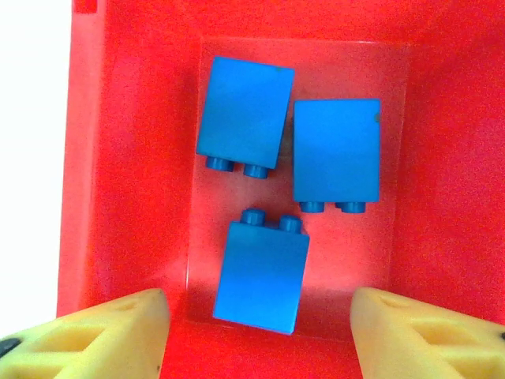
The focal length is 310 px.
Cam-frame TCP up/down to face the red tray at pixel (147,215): up
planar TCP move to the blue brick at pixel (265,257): 0.003 meters to the right, then 0.000 meters up
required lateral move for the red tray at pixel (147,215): left
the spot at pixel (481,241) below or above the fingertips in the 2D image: above
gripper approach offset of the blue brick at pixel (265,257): 0.023 meters
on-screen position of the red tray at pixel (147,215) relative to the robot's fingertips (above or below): above
